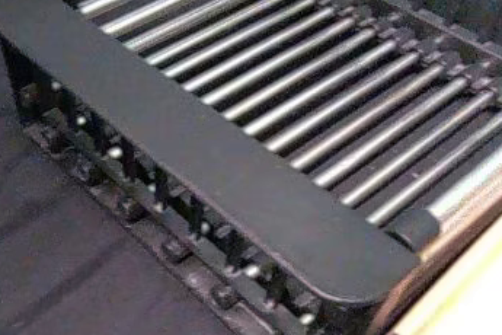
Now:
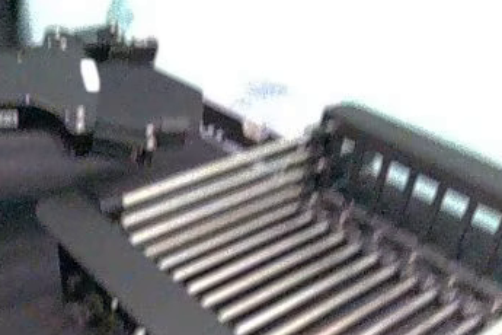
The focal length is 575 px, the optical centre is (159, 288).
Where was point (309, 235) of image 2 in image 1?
[312, 23]
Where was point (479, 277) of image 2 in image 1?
out of view
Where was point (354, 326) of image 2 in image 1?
[369, 129]
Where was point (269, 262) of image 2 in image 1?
[265, 61]
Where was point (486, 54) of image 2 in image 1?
out of view
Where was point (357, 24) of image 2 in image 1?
out of view
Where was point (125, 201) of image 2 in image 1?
out of view
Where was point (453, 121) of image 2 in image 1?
out of view
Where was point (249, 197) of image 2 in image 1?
out of view
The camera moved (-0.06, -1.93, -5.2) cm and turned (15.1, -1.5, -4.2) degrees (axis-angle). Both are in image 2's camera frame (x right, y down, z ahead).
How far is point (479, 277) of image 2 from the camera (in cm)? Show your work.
In image 1: out of view, so can't triangulate
Depth by eye ≈ 39.0 cm
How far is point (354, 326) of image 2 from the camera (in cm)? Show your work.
In image 1: (369, 129)
Lens distortion: small
Without the rotation = (369, 129) rotated by (-15.1, 1.5, 4.2) degrees = (384, 299)
Shift in x = 384 − 354 = 30 px
Pixels from centre = 384 − 159 = 225 px
Depth = (focal length × move right − pixels from centre × move ahead) / shift = (575 × (-0.06) − 225 × (-5.2)) / 30 = (-34.5 − (-1170)) / 30 = 1135.5 / 30 = 37.9 cm
